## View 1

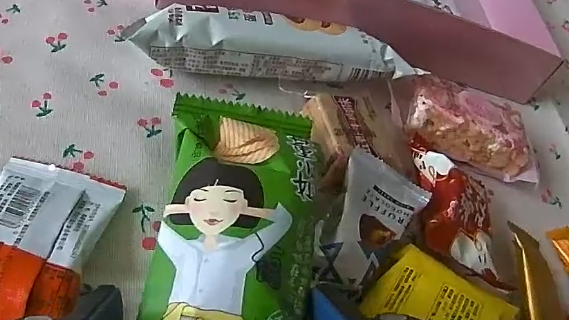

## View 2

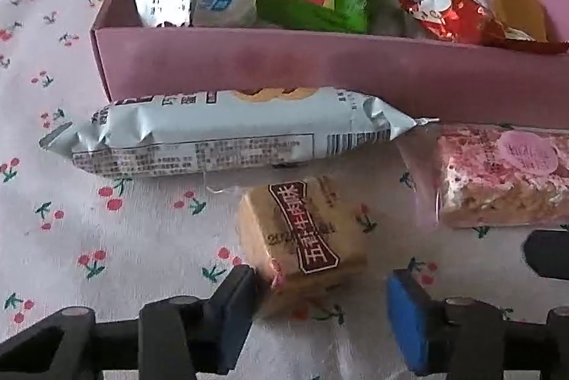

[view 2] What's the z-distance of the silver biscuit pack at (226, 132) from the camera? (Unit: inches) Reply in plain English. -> Approximately 6.7 inches.
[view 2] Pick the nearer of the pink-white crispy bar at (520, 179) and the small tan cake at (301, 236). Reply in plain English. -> Should be the small tan cake.
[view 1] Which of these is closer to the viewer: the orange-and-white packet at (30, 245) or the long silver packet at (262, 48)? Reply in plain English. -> The nearer one is the orange-and-white packet.
